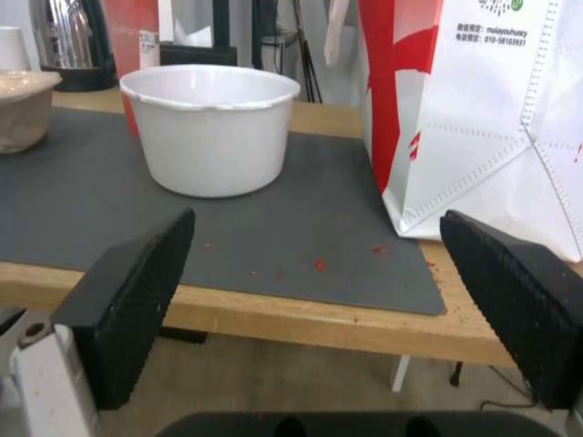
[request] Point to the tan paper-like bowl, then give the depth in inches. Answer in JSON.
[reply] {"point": [20, 110], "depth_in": 15.6}
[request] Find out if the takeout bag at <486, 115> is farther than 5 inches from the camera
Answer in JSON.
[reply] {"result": true}
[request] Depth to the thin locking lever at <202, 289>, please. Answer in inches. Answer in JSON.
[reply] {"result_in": null}
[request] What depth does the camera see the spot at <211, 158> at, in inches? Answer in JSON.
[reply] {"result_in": 13.3}
